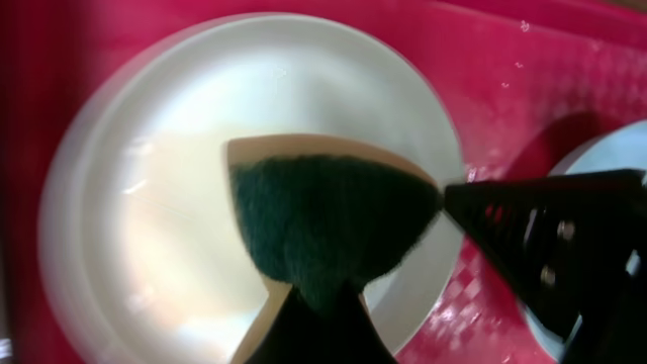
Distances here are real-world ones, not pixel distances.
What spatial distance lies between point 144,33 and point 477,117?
178mm

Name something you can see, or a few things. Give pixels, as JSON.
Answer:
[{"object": "sponge", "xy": [324, 217]}]

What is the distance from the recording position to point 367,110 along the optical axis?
0.17 m

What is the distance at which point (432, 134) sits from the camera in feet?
0.60

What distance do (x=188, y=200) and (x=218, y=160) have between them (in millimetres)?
23

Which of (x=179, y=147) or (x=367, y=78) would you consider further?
(x=367, y=78)

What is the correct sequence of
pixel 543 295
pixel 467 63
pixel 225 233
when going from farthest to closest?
pixel 467 63, pixel 225 233, pixel 543 295

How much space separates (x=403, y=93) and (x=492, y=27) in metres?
0.07

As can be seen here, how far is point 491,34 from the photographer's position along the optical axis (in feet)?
0.62

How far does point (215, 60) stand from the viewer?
0.14 m

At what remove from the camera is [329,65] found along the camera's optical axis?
0.527ft

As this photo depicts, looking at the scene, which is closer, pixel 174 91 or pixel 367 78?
pixel 174 91

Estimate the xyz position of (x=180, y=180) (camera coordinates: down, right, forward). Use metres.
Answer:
(-0.001, -0.066, 0.150)

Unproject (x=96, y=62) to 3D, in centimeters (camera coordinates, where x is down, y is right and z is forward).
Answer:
(-4.9, -9.2, 13.2)

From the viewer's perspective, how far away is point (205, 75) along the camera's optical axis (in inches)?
5.71

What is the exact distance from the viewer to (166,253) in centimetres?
15.3

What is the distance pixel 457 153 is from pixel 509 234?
5.8 cm

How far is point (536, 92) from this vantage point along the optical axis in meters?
0.20
